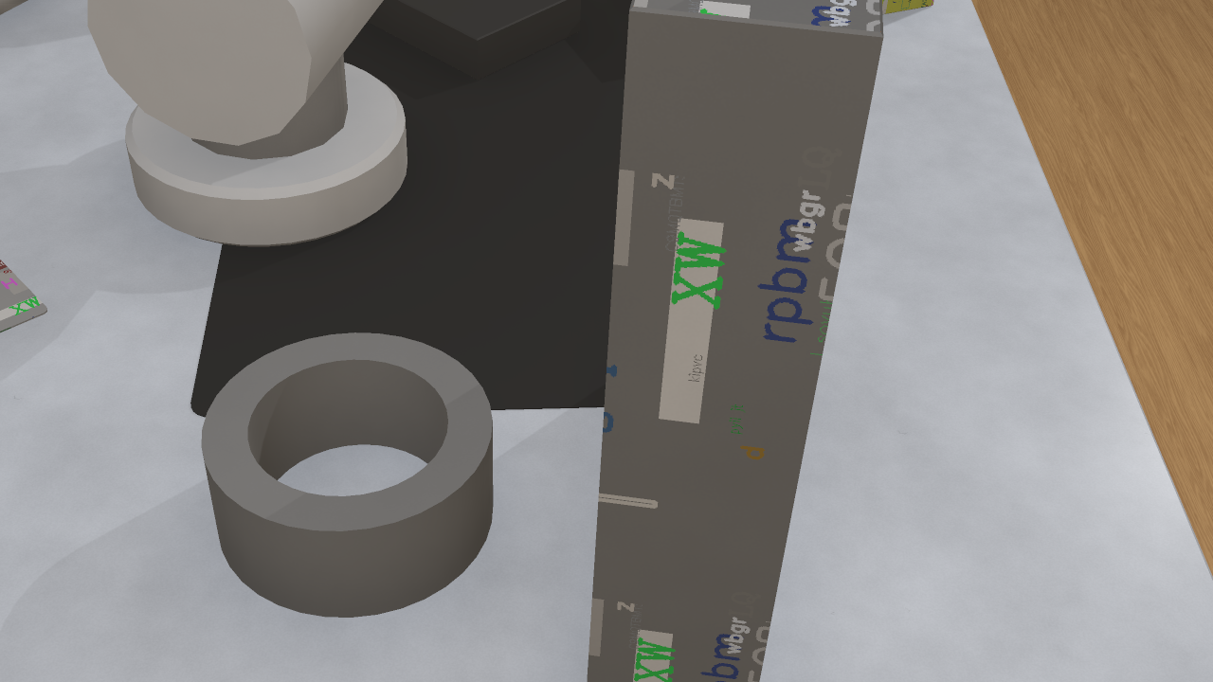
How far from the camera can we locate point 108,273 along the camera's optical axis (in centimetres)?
68.3

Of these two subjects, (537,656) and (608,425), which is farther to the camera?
(537,656)

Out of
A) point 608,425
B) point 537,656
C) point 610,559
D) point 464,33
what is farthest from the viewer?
point 464,33

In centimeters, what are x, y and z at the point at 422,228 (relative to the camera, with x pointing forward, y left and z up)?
(72.2, 9.4, 5.8)

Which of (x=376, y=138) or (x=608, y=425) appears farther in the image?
(x=376, y=138)

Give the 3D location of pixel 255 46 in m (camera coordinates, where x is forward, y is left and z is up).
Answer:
(0.636, 0.159, 0.133)

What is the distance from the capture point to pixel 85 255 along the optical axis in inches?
27.28

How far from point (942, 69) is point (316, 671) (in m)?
0.563

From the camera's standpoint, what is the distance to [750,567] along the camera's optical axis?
1.401 feet

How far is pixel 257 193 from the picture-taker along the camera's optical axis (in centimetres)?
68.1

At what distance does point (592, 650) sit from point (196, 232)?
0.346 meters

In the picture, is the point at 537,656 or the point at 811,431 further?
the point at 811,431

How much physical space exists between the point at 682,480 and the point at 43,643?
262 mm

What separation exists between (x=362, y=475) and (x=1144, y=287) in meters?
1.601

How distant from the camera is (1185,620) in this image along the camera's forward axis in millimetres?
549

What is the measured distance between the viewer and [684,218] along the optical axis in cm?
34.9

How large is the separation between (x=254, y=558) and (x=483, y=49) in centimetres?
40.2

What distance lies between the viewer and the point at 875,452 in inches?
24.12

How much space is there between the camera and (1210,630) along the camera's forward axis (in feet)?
1.790

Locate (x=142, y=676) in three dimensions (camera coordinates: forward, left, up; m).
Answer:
(0.506, 0.167, -0.121)

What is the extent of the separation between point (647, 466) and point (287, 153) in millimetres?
367

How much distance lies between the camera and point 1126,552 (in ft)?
1.885

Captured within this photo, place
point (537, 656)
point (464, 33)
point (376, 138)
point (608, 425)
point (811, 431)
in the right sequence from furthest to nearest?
point (464, 33)
point (376, 138)
point (811, 431)
point (537, 656)
point (608, 425)
